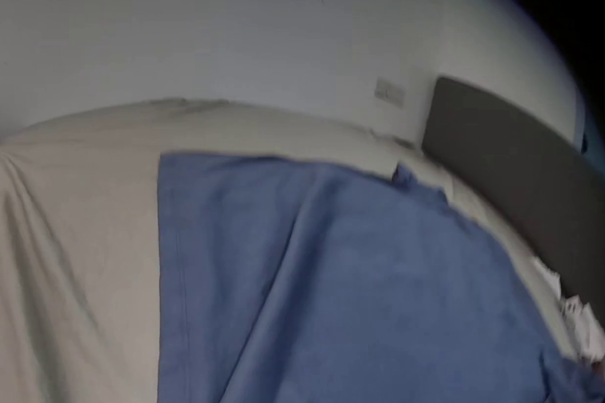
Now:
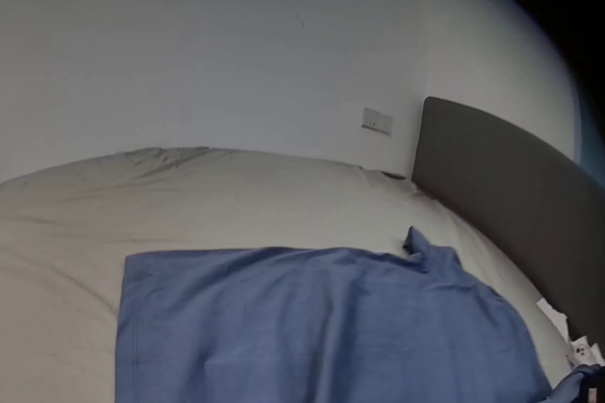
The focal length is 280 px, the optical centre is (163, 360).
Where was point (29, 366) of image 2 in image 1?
[88, 202]
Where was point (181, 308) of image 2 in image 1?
[204, 176]
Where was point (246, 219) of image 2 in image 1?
[256, 143]
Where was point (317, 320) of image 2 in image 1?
[306, 191]
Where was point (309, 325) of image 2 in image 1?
[300, 192]
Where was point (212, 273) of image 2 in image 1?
[228, 164]
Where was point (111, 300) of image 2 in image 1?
[151, 172]
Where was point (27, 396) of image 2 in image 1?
[88, 214]
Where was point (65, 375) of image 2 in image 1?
[118, 203]
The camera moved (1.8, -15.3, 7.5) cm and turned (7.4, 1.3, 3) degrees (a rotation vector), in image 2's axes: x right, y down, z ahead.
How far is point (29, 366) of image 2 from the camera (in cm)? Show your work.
Same point in image 1: (88, 202)
Lens distortion: too large to triangulate
Estimated depth ≈ 24.3 cm
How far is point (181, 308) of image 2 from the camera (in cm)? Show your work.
Same point in image 1: (204, 176)
Lens distortion: too large to triangulate
Estimated depth ≈ 27.7 cm
